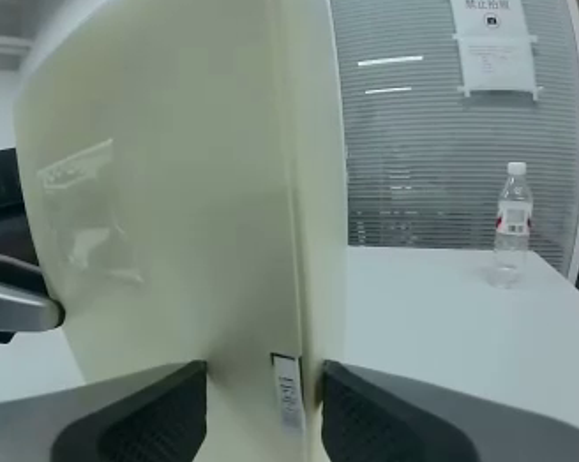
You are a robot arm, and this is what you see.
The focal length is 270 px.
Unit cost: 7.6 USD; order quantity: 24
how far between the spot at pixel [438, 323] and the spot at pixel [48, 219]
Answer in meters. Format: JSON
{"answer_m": 0.467}
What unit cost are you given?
The unit cost is 7.6 USD.
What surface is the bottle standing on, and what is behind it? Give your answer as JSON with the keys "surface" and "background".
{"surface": "white tabletop", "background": "glass panel with horizontal blinds"}
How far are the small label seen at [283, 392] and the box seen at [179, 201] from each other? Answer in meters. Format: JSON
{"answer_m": 0.082}
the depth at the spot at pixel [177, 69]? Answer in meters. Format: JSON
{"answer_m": 0.078}
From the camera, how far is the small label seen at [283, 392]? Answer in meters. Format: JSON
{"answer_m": 0.093}
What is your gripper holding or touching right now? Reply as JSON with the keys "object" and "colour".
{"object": "flat-sided, box-like item with a small label on its edge", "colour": "cream"}
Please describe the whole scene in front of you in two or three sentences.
A large cream, box-like item with a glossy side and a small label on its edge fills much of the view, between two dark gripper fingers. Behind it is a white table with a clear plastic bottle on it. In the background there is a glass panel with horizontal blinds and a paper notice showing a camera symbol.
